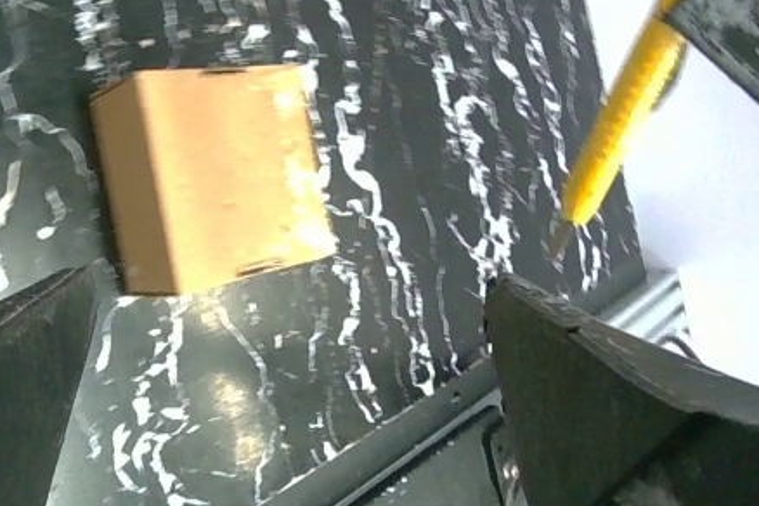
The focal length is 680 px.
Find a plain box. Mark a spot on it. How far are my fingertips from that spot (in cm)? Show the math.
Where the fingertips would meet: pixel (284, 284), depth: about 14.9 cm
Plain box: pixel (208, 155), depth: about 34.5 cm
Forward = object depth - fingertip depth = 34.5 - 14.9 = 19.6 cm
Right of the fingertips: about -4.1 cm
Down from the fingertips: about -4.1 cm
Total distance = sqrt(forward^2 + right^2 + down^2) = sqrt(19.6^2 + (-4.1)^2 + (-4.1)^2) = 20.4 cm
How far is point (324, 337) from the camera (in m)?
0.460
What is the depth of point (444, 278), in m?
0.544
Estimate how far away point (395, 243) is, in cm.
51.1
